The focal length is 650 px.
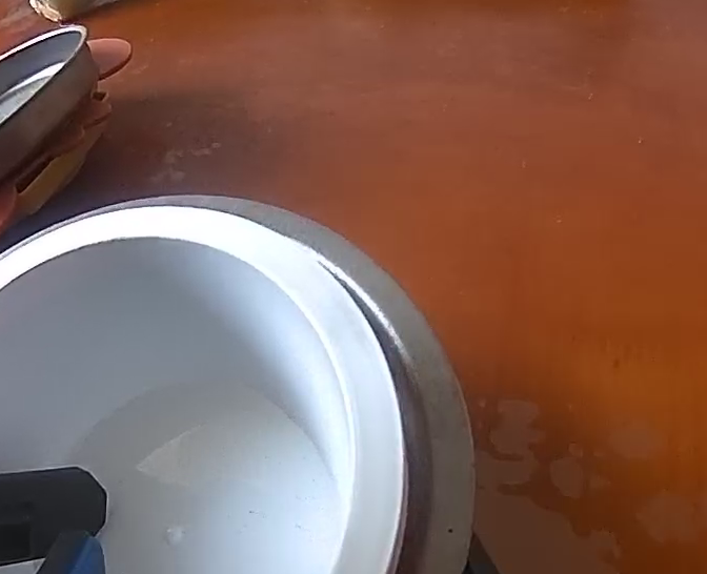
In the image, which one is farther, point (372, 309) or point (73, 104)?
point (73, 104)

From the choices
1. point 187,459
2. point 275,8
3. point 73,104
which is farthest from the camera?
point 275,8

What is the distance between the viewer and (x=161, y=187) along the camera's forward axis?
25.8cm

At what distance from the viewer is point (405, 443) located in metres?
0.093

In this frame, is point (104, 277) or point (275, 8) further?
point (275, 8)

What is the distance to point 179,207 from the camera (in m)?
0.127

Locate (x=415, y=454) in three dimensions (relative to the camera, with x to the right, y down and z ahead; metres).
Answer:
(0.010, 0.025, 0.096)

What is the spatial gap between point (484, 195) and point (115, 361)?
0.490 feet

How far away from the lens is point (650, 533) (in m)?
0.144

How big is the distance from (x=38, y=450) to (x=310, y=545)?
67 mm

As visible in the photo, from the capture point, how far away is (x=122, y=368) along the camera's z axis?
14.1cm

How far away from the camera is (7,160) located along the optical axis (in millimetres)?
210

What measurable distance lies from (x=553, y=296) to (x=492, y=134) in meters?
0.091

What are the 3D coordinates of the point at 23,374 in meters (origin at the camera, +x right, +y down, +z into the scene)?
(-0.073, 0.018, 0.128)

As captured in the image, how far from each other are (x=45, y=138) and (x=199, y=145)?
0.073m

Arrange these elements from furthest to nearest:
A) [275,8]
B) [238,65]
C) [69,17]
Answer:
[69,17] > [275,8] > [238,65]

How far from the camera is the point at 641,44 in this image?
31.6cm

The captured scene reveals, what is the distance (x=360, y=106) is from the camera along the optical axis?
284mm

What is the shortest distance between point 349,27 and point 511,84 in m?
0.105

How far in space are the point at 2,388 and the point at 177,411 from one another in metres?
0.041

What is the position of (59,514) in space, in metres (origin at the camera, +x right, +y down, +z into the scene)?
(-0.058, 0.045, 0.114)

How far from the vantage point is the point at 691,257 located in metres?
0.207

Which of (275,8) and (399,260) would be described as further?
(275,8)
